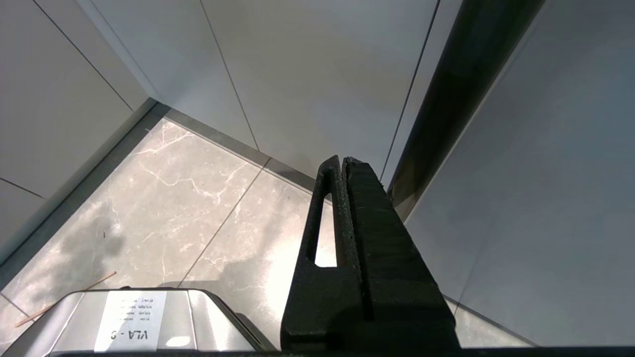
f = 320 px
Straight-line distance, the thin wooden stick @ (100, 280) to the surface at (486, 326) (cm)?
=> 96.7
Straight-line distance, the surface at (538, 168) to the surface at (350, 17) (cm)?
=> 25.4
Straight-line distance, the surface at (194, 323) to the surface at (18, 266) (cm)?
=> 69.2
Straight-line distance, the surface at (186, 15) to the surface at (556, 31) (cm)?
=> 51.9
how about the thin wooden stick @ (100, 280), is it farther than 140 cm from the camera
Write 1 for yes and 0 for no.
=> 0
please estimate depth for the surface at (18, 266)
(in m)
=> 0.855
